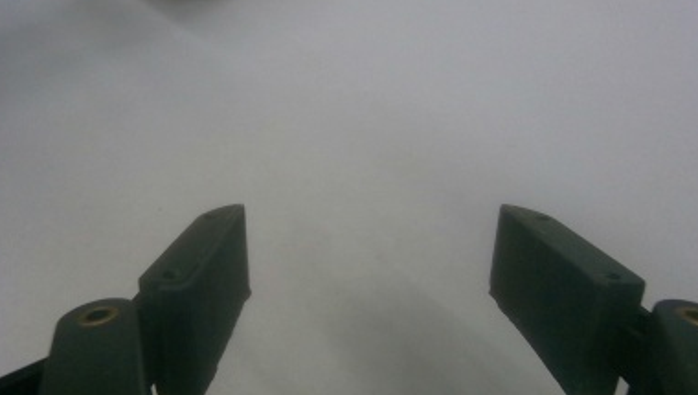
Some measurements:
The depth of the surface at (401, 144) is 175 millimeters.
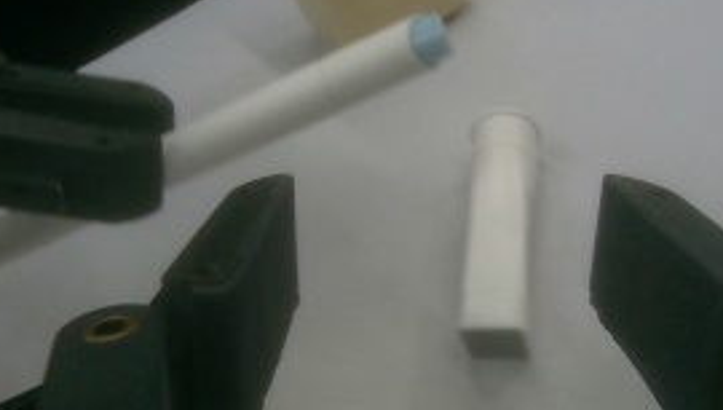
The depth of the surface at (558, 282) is 184 millimeters.
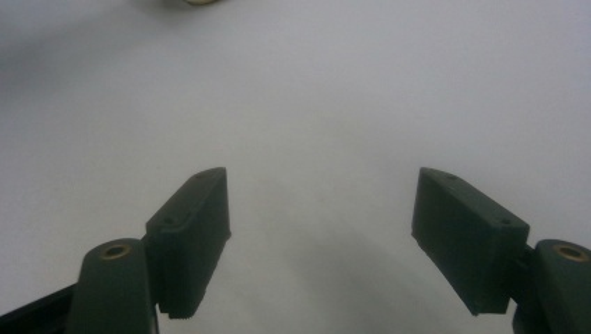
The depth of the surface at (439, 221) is 84 millimeters.
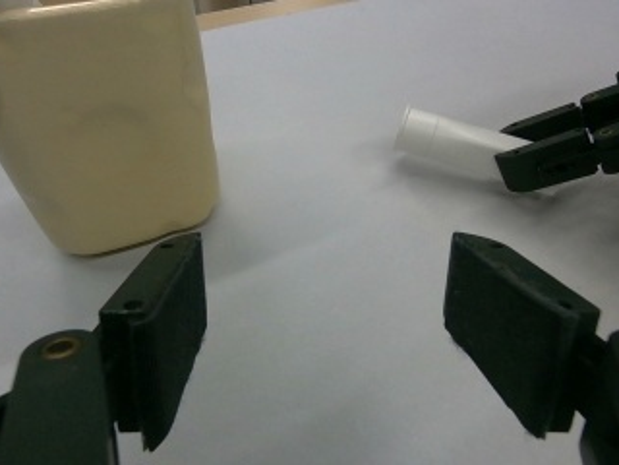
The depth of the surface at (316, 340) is 175 millimeters.
